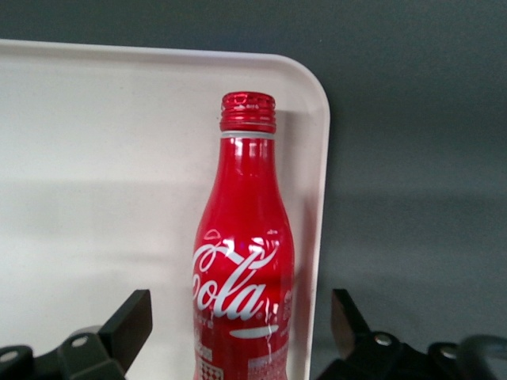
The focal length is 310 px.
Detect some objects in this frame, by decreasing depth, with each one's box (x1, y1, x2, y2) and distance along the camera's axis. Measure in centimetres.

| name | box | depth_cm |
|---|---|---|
| white plastic tray | [0, 40, 330, 380] | 18.6 |
| red Coca-Cola bottle | [193, 92, 294, 380] | 14.2 |

